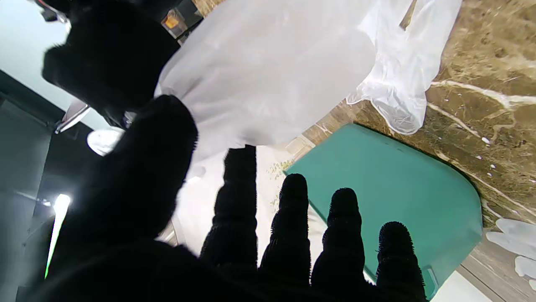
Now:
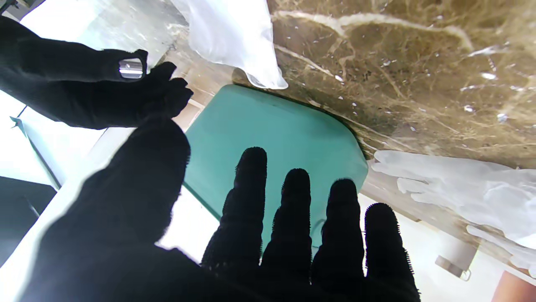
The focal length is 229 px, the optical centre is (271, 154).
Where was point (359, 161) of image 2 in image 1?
[474, 226]
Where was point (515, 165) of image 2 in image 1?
out of view
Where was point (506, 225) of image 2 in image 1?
out of view
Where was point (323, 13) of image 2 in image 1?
[495, 89]
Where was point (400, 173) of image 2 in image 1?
[522, 250]
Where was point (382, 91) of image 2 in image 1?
[533, 160]
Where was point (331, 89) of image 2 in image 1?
[470, 148]
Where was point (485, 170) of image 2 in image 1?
out of view
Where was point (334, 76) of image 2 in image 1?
[481, 137]
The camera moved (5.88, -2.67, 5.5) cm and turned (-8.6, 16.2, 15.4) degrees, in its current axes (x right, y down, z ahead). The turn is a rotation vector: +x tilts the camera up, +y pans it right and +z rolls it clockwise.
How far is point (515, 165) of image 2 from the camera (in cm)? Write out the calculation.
In image 1: out of view, so can't triangulate
Depth ≈ 14.5 cm
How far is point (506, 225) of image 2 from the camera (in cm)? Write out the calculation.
In image 1: out of view, so can't triangulate
Depth ≈ 13.8 cm
